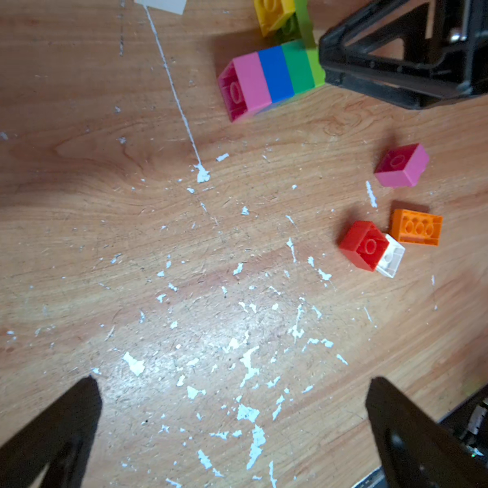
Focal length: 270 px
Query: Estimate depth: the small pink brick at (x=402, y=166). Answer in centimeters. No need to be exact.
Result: 24 cm from the camera.
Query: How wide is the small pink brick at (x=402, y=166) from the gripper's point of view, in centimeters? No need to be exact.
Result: My estimate is 4 cm.
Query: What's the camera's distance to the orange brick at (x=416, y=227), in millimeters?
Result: Somewhere near 283 mm.
